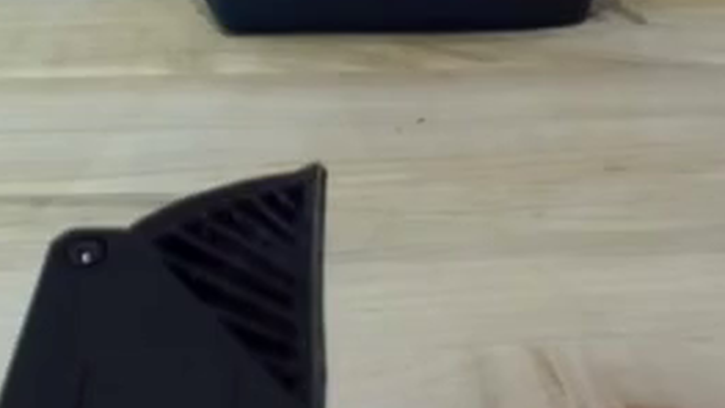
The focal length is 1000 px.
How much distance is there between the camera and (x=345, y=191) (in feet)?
1.448

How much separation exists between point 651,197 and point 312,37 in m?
0.199

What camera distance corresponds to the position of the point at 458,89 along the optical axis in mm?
501

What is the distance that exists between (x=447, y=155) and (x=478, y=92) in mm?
54

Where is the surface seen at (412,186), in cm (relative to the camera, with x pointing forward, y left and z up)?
(44.5, -2.2, 0.8)

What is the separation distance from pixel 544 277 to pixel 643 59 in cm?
17.2

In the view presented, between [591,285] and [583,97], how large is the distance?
127mm

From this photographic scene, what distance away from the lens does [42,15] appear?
0.552 meters

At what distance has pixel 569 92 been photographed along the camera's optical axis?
50.0 cm

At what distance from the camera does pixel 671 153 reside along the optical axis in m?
0.465

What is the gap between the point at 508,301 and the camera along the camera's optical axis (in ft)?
1.298

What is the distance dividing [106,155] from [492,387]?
209 millimetres

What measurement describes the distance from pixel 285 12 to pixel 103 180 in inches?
5.73

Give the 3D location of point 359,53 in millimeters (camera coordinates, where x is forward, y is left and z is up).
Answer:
(525, 1, 79)

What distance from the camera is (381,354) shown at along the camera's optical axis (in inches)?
14.78

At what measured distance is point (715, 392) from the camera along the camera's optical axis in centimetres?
36.4

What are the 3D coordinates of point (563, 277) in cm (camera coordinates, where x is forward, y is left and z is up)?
(40.6, -8.0, -2.8)

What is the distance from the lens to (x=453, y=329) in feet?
1.262
